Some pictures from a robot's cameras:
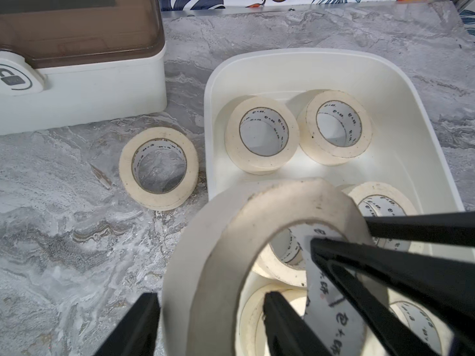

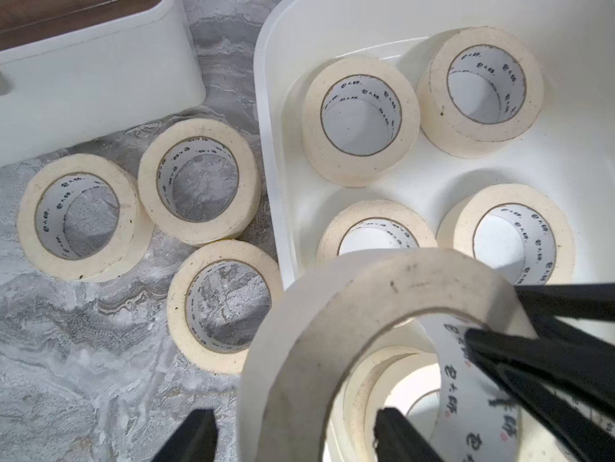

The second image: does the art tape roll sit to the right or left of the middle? Right
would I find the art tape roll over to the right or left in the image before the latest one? Left
